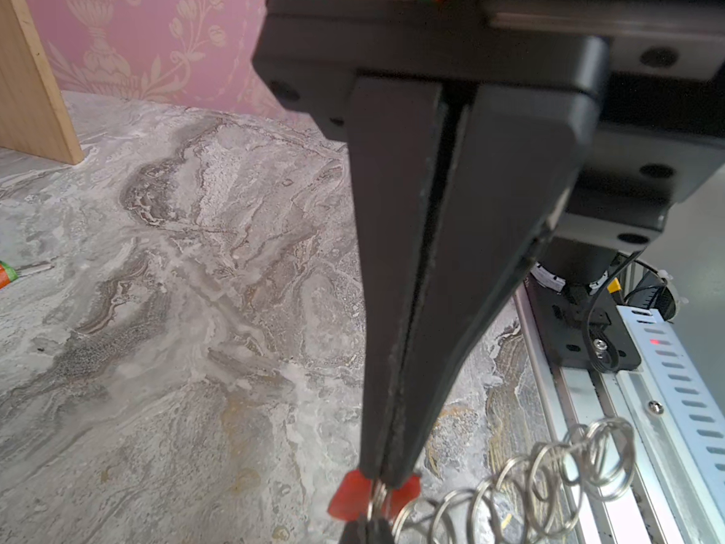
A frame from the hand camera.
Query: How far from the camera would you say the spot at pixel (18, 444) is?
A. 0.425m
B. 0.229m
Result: B. 0.229m
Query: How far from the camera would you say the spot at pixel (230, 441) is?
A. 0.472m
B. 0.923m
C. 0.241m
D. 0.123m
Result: C. 0.241m
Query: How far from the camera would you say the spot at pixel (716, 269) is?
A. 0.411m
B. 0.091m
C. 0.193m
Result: A. 0.411m
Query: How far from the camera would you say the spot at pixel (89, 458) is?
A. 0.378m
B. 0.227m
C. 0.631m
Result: B. 0.227m
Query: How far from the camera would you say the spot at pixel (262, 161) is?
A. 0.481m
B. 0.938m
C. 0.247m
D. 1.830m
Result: A. 0.481m
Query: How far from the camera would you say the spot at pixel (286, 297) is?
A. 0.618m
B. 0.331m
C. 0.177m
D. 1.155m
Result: B. 0.331m
